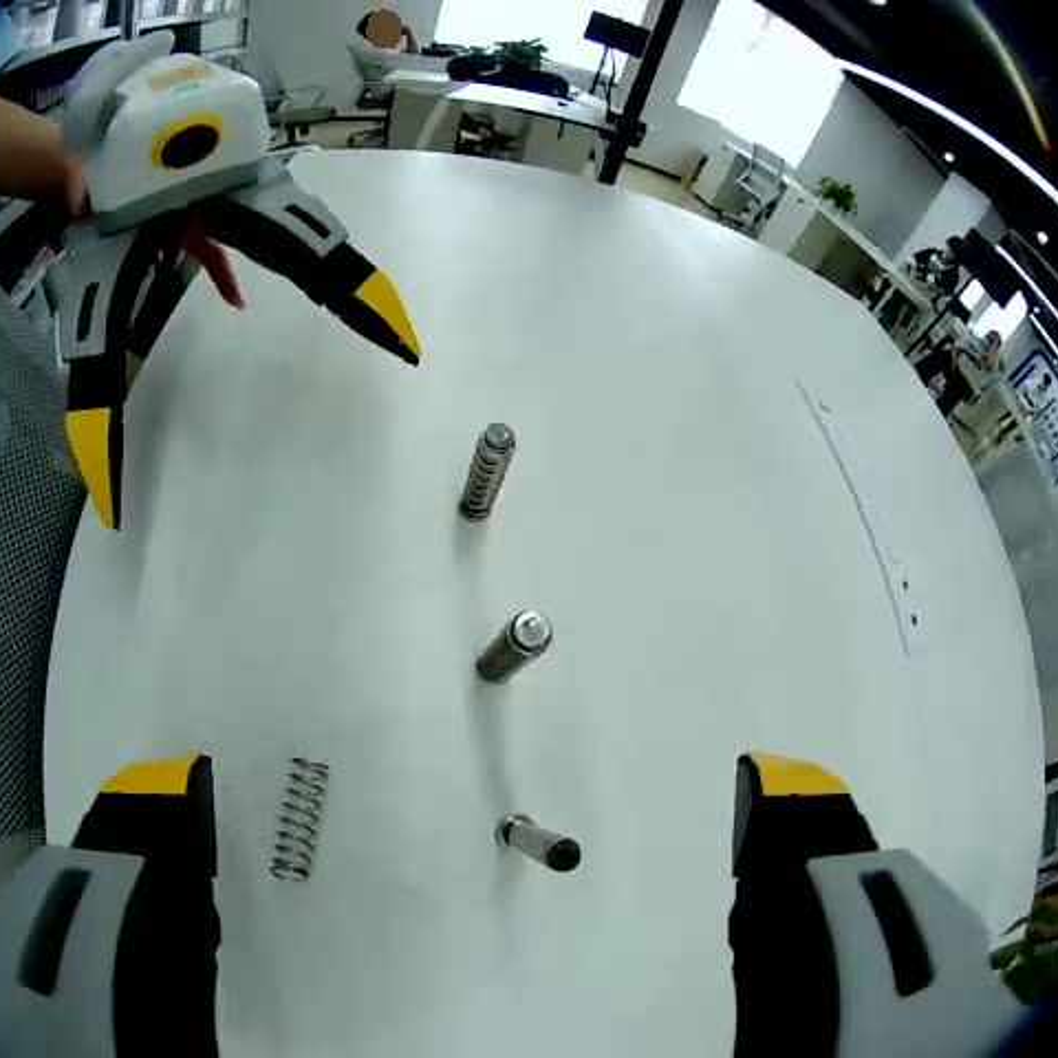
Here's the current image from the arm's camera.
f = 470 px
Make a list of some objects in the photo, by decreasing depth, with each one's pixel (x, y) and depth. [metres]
1. white desk: [474, 651], 0.200 m
2. metal pin: [494, 450], 0.182 m
3. metal spring: [303, 803], 0.150 m
4. metal pin: [525, 635], 0.147 m
5. metal pin: [556, 851], 0.116 m

